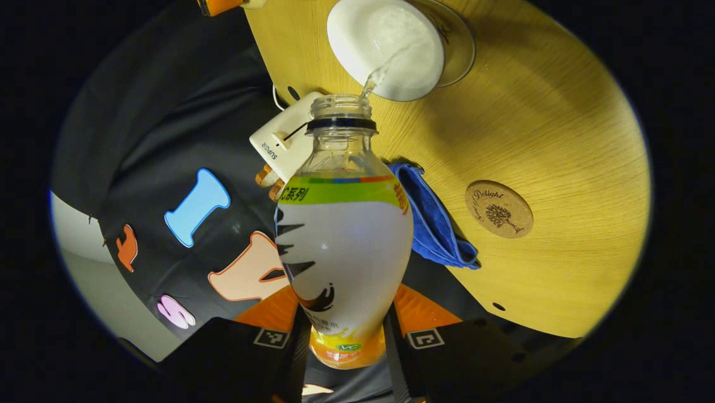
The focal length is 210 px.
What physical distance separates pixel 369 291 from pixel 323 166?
0.204 feet

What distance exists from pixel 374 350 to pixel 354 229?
11.0cm

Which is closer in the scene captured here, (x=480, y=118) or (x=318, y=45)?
(x=480, y=118)

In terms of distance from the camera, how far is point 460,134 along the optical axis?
17.6cm

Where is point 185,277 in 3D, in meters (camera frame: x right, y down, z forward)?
(-0.608, 0.313, 0.477)

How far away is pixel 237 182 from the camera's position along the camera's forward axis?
0.53 metres

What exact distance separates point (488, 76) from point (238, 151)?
0.63 m

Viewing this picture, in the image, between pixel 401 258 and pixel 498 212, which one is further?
pixel 498 212

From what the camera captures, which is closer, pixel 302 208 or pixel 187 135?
pixel 302 208

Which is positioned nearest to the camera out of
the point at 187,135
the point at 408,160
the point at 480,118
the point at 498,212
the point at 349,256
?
the point at 349,256

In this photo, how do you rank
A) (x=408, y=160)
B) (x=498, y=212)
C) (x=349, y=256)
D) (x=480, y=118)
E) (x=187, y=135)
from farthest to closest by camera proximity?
(x=187, y=135), (x=408, y=160), (x=498, y=212), (x=480, y=118), (x=349, y=256)

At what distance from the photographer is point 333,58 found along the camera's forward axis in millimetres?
224

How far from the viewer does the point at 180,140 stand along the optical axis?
456mm

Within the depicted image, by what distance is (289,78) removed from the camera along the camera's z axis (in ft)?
1.26

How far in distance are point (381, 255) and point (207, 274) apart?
2.342 ft

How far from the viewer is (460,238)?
0.33m

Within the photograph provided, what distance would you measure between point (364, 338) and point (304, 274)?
6.7 cm

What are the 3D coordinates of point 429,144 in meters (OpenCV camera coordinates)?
(0.089, -0.078, 0.228)

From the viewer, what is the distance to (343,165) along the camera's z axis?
8.1 cm

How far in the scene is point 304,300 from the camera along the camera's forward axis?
8.2 cm

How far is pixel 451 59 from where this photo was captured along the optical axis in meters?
0.11

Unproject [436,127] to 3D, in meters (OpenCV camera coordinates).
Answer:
(0.088, -0.091, 0.196)

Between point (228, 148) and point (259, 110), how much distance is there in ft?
0.56
